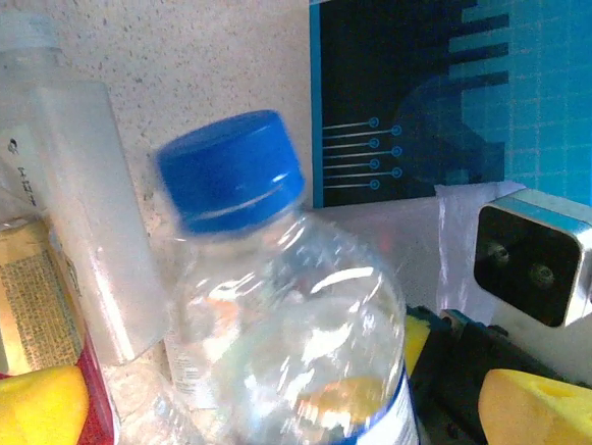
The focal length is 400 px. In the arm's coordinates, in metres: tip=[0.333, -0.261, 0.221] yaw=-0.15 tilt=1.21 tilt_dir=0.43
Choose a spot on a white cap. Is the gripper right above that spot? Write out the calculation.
White cap: pixel (14, 30)
Going straight down, the gripper lands: left of the picture
Gap right in the picture ≈ 0.033 m
Gap up in the picture ≈ 0.152 m
Picture right, in the arm's axes = (cos(yaw), sin(yaw)) = (cos(-0.15), sin(-0.15)) = (0.989, -0.149)
Picture up, in the arm's axes = (-sin(yaw), cos(yaw)) = (0.149, 0.989)
Move = gap right × picture right + gap up × picture up = 0.033 × (0.989, -0.149) + 0.152 × (0.149, 0.989) = (0.055, 0.145) m
Target = tip + move = (0.333, -0.261) + (0.055, 0.145) = (0.388, -0.116) m
Length of the move = √(0.055² + 0.145²) = 0.155 m
Lined up (within 0.02 m)? 0.155 ≥ 0.02, so no
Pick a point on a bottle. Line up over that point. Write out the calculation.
Bottle: pixel (48, 121)
Going straight down, the gripper lands: left of the picture
Gap right in the picture ≈ 0.044 m
Gap up in the picture ≈ 0.105 m
Picture right, in the arm's axes = (cos(yaw), sin(yaw)) = (cos(-0.15), sin(-0.15)) = (0.989, -0.149)
Picture up, in the arm's axes = (-sin(yaw), cos(yaw)) = (0.149, 0.989)
Move = gap right × picture right + gap up × picture up = 0.044 × (0.989, -0.149) + 0.105 × (0.149, 0.989) = (0.059, 0.097) m
Target = tip + move = (0.333, -0.261) + (0.059, 0.097) = (0.392, -0.164) m
Length of the move = √(0.059² + 0.097²) = 0.114 m
Lined up before moving (within 0.02 m)? 0.114 ≥ 0.02, so no
